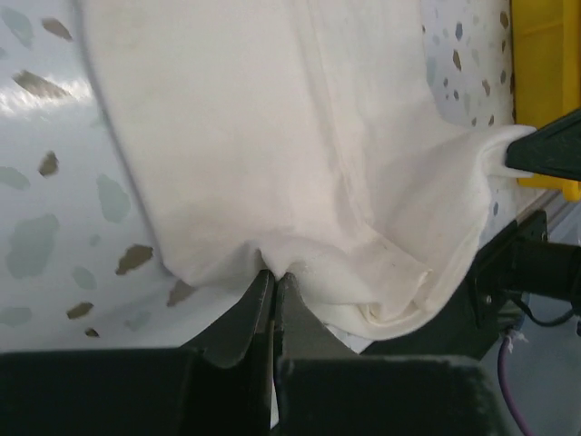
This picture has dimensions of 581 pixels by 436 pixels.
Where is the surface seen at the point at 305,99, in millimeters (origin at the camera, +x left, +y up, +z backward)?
(-6, 74, -216)

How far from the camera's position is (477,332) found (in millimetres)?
389

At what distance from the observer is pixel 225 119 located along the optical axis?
0.188 m

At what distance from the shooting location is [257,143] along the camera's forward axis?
201 millimetres

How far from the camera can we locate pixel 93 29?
148mm

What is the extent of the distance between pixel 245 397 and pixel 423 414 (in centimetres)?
3.2

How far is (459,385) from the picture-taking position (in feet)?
0.105

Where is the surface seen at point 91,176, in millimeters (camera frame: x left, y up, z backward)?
(90, 19, -155)

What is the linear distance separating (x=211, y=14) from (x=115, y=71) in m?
0.057

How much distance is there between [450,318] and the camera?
0.353 meters

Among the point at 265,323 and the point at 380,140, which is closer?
the point at 265,323

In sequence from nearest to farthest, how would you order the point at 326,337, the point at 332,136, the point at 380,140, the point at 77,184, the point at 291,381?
the point at 291,381 < the point at 326,337 < the point at 77,184 < the point at 332,136 < the point at 380,140

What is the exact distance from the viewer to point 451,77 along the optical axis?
32.2cm

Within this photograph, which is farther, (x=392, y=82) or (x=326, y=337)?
(x=392, y=82)

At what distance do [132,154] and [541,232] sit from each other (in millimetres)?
510

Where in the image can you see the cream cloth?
[273, 136]

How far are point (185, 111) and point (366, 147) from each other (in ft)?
0.419

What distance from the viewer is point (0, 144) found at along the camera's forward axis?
0.443 feet
